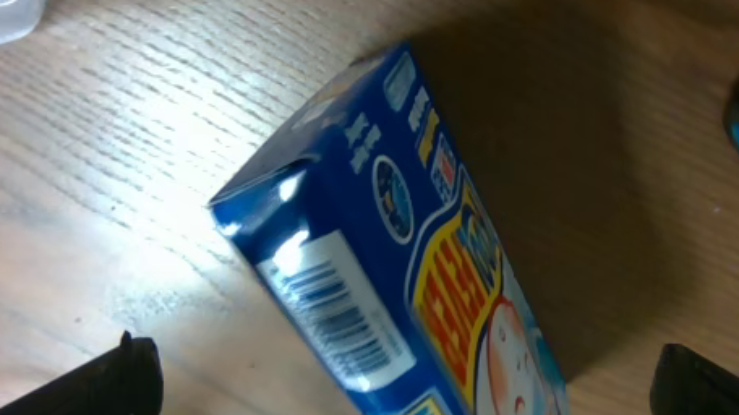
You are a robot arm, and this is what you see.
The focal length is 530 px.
Input: please estimate depth for the blue box @ <350, 214>
Output: The camera is 101 millimeters from the blue box @ <350, 214>.
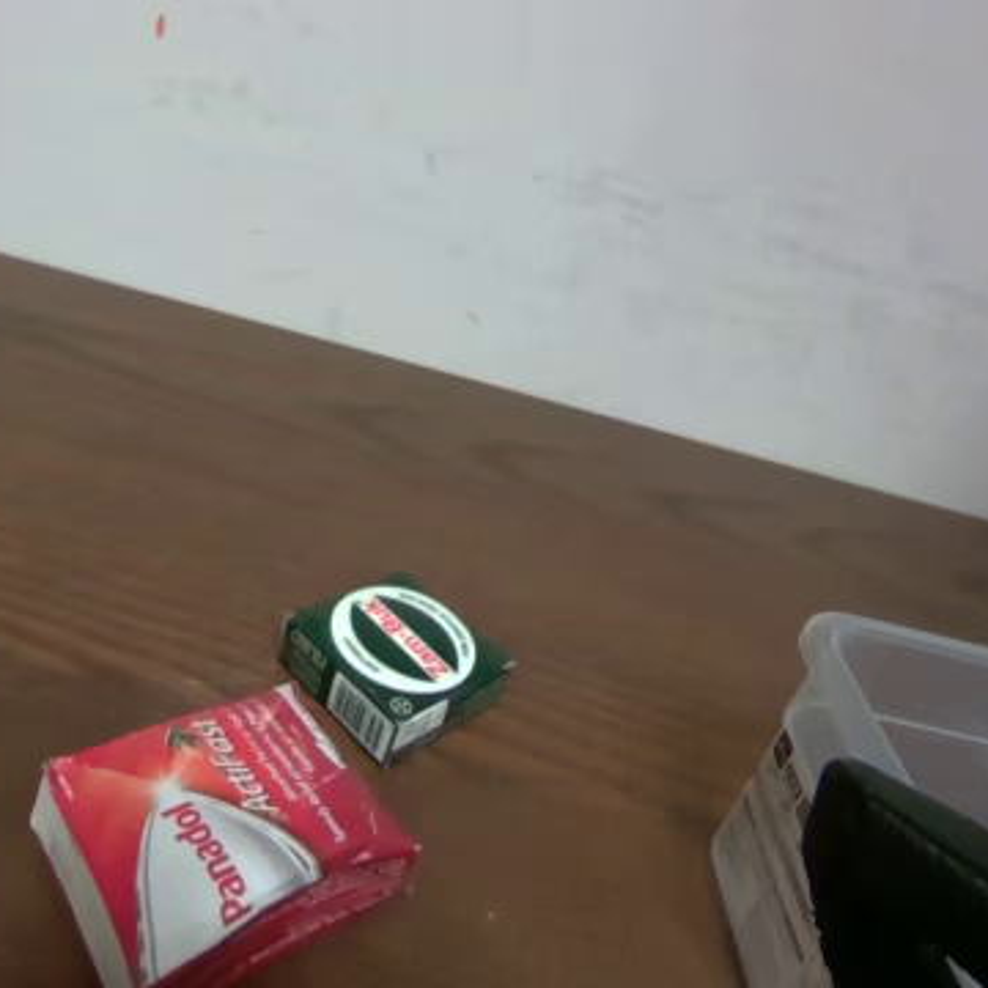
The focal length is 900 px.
Input: please estimate depth for the green box @ <391, 660>
Output: The camera is 323 millimeters from the green box @ <391, 660>.
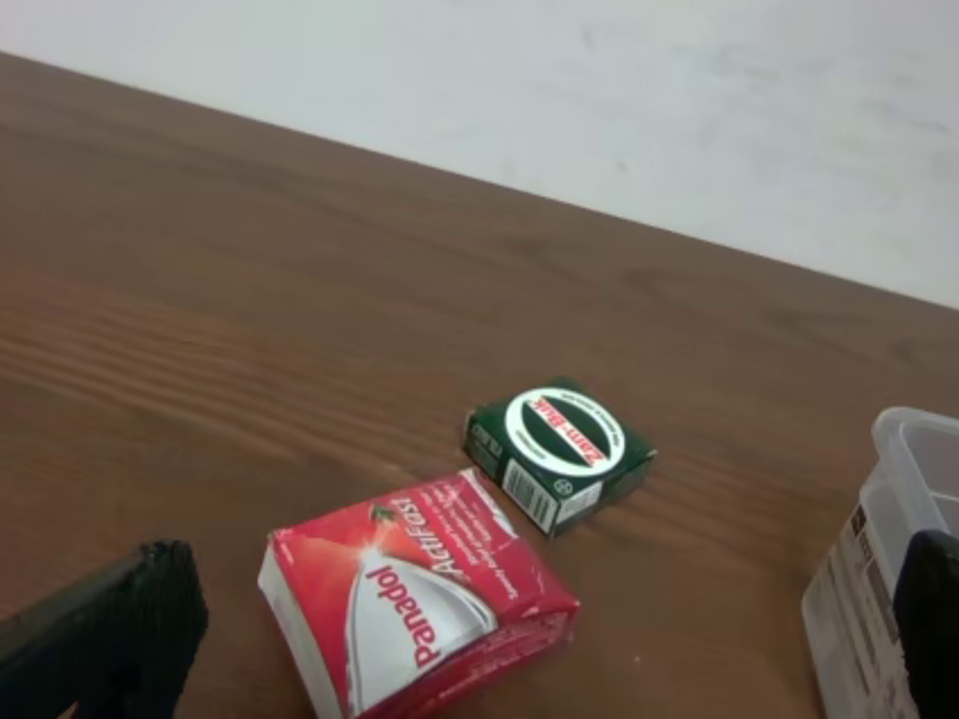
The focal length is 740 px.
Input: please estimate depth for the red box @ <419, 602>
Output: The camera is 231 millimeters from the red box @ <419, 602>.
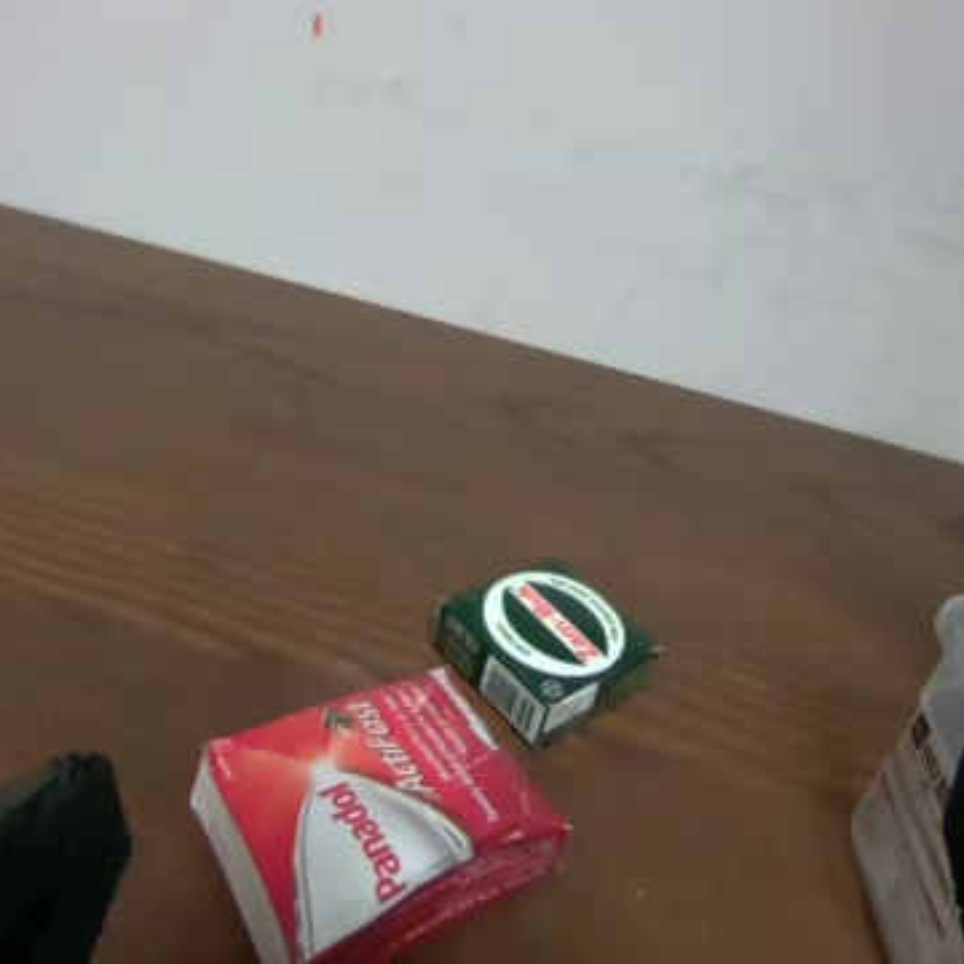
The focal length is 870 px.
Input: please estimate depth for the green box @ <542, 644>
Output: The camera is 323 millimeters from the green box @ <542, 644>.
